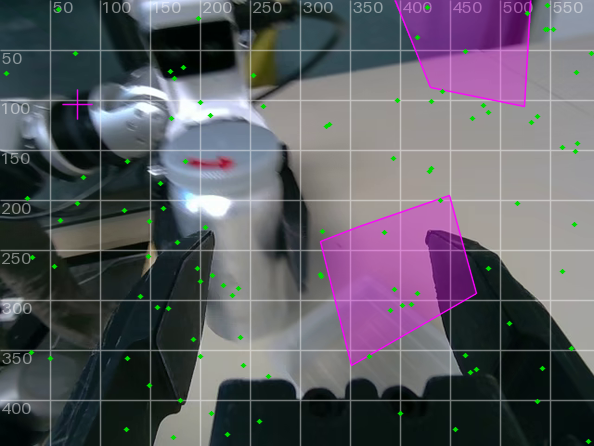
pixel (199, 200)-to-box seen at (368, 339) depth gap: 0.125 metres.
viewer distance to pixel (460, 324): 0.099 metres.
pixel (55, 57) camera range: 0.956 metres.
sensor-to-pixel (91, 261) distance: 1.104 metres.
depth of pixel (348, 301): 0.285 metres.
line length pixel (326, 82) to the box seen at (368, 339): 0.571 metres.
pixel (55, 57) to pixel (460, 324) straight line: 1.176 metres.
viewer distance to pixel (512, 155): 0.451 metres.
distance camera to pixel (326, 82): 0.723 metres.
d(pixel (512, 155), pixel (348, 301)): 0.318 metres.
